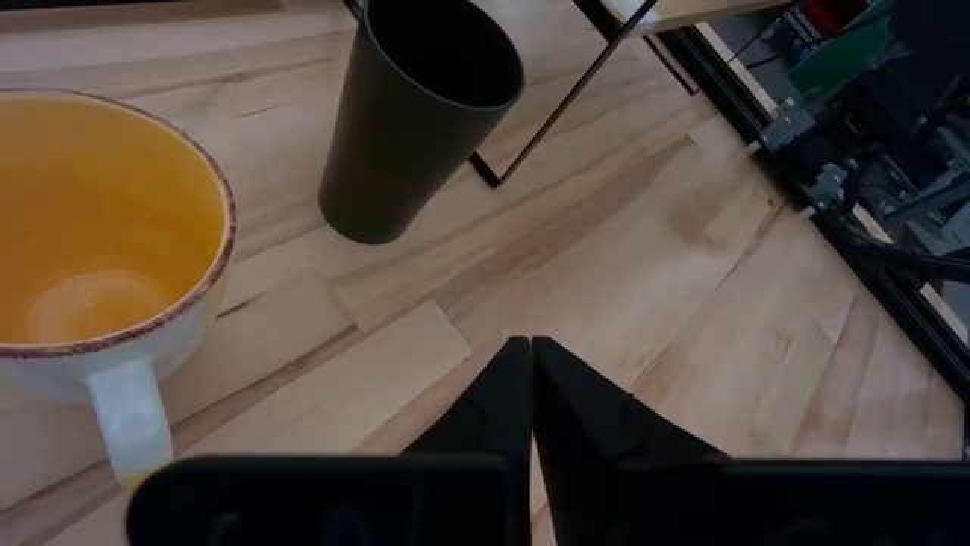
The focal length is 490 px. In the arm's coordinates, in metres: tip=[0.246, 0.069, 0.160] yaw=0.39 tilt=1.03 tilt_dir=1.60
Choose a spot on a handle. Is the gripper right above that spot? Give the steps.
Handle: at (123, 385)
Spot straight below the gripper: (336, 485)
Gap right in the picture ≈ -0.084 m
Gap up in the picture ≈ 0.005 m
Picture right, in the arm's axes = (cos(yaw), sin(yaw)) = (cos(0.39), sin(0.39)) = (0.925, 0.380)
Picture up, in the arm's axes = (-sin(yaw), cos(yaw)) = (-0.380, 0.925)
Move = gap right · picture right + gap up · picture up = -0.084 · (0.925, 0.380) + 0.005 · (-0.380, 0.925) = (-0.080, -0.027) m
New position = tip + move = (0.246, 0.069) + (-0.080, -0.027) = (0.166, 0.042) m
Distance to move = √((-0.080)² + (-0.027)²) = 0.084 m
Lined up (within 0.02 m)? 0.084 ≥ 0.02, so no
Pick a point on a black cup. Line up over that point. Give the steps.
Black cup: at (435, 76)
Spot straight below the gripper: (336, 485)
Gap right in the picture ≈ -0.006 m (as if seen from straight overhead; perspective puts the point's pixel right of the landing spot)
Gap up in the picture ≈ 0.183 m
Picture right, in the arm's axes = (cos(yaw), sin(yaw)) = (cos(0.39), sin(0.39)) = (0.925, 0.380)
Picture up, in the arm's axes = (-sin(yaw), cos(yaw)) = (-0.380, 0.925)
Move = gap right · picture right + gap up · picture up = -0.006 · (0.925, 0.380) + 0.183 · (-0.380, 0.925) = (-0.075, 0.167) m
New position = tip + move = (0.246, 0.069) + (-0.075, 0.167) = (0.171, 0.236) m
Distance to move = √((-0.075)² + 0.167²) = 0.183 m
Lined up to begin with (within 0.02 m)? 0.183 ≥ 0.02, so no
